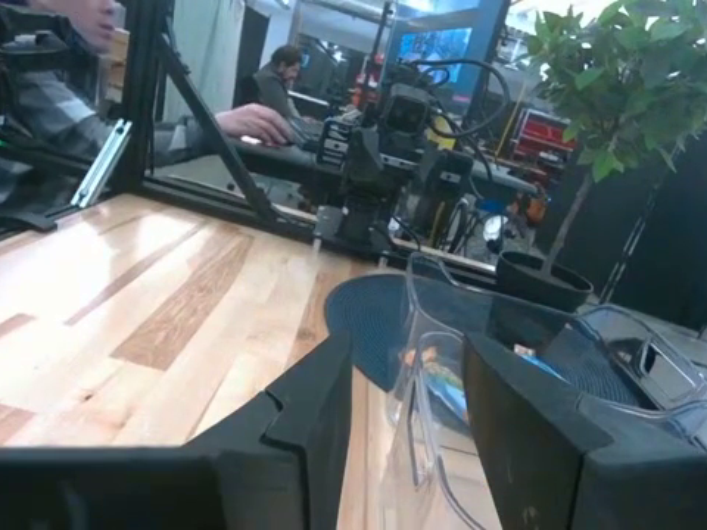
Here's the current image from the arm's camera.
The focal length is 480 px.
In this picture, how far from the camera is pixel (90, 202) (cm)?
Looks like 65.9 centimetres.
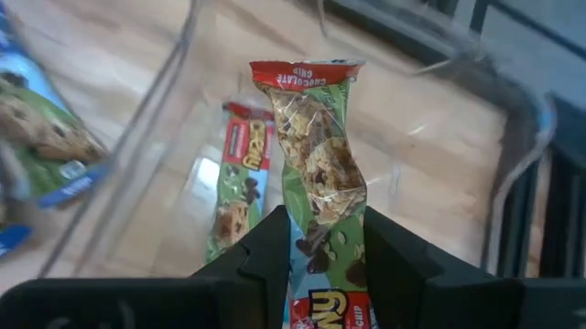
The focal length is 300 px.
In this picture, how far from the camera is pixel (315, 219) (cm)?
Looks like 9.3 centimetres.
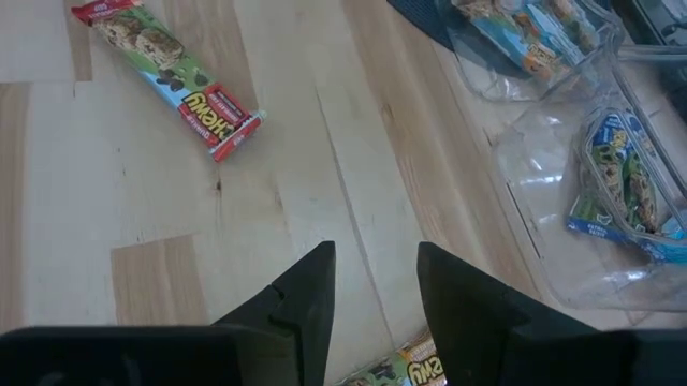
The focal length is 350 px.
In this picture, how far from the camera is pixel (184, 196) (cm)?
Looks like 19.3 centimetres.
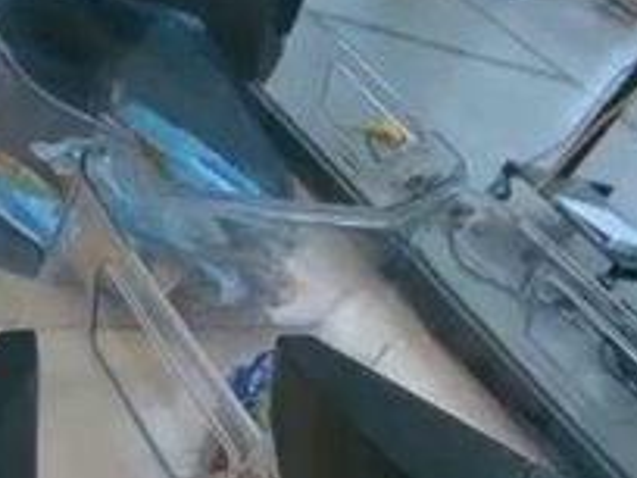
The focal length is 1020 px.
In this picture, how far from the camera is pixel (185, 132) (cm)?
Looks like 62.6 centimetres.
